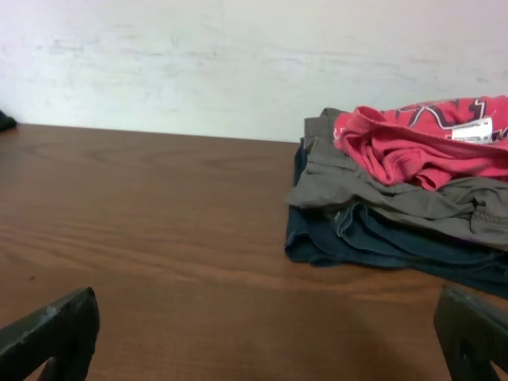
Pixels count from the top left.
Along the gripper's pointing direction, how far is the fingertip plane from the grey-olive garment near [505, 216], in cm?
18.1 centimeters
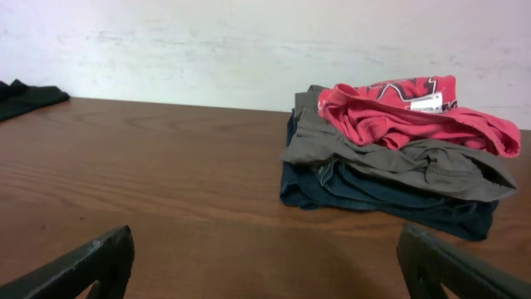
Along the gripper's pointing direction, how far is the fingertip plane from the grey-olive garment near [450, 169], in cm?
18.1 centimeters
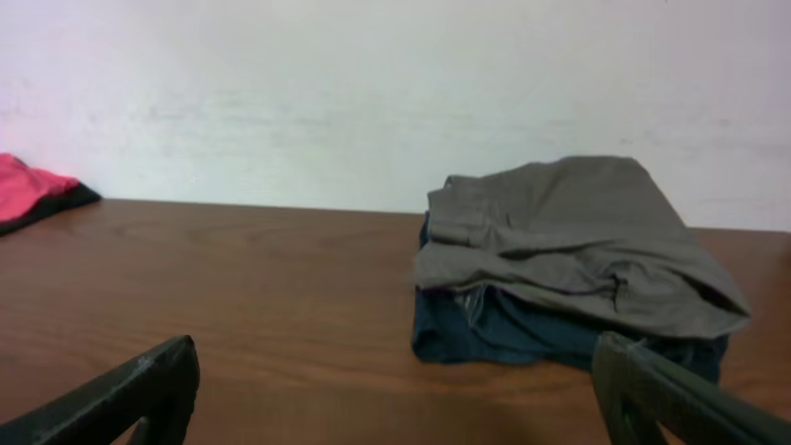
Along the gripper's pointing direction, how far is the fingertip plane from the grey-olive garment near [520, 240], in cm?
23.4 centimeters
